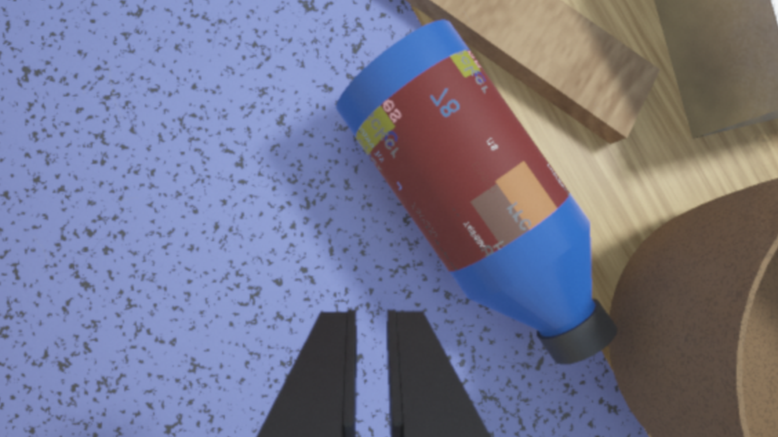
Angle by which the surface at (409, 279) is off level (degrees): 0 deg
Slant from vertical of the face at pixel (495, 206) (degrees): 77 deg
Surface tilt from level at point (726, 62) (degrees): 90 deg
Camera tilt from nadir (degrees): 7 deg
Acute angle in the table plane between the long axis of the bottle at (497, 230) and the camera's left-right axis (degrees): 55 deg
